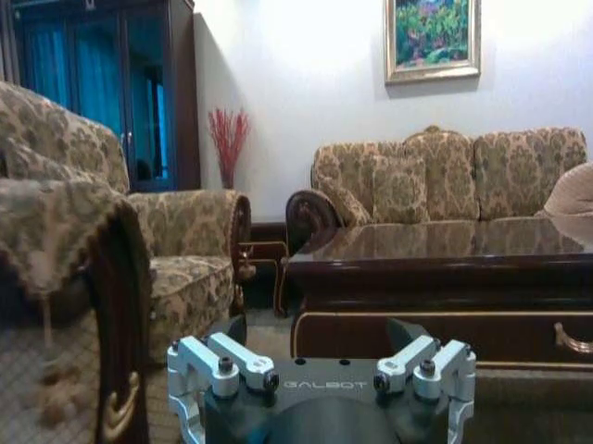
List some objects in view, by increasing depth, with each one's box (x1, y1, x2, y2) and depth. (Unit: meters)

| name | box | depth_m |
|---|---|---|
| floral armchair | [0, 82, 250, 443] | 0.635 |
| patterned cushion | [149, 256, 234, 364] | 0.963 |
| patterned cushion | [0, 138, 108, 186] | 1.042 |
| patterned cushion | [0, 82, 129, 193] | 1.227 |
| patterned cushion | [128, 191, 243, 256] | 1.427 |
| patterned cushion | [319, 178, 372, 227] | 1.966 |
| dark wood side table | [240, 222, 289, 317] | 2.021 |
| patterned cushion | [474, 129, 587, 220] | 2.239 |
| patterned cushion | [372, 155, 429, 224] | 2.245 |
| floral sofa | [286, 127, 587, 252] | 2.364 |
| patterned cushion | [404, 127, 479, 220] | 2.368 |
| patterned cushion | [311, 142, 402, 213] | 2.445 |
| framed painting | [385, 0, 481, 84] | 2.609 |
| dark wood cabinet | [13, 0, 200, 191] | 2.616 |
| red dried branches | [208, 108, 250, 189] | 2.773 |

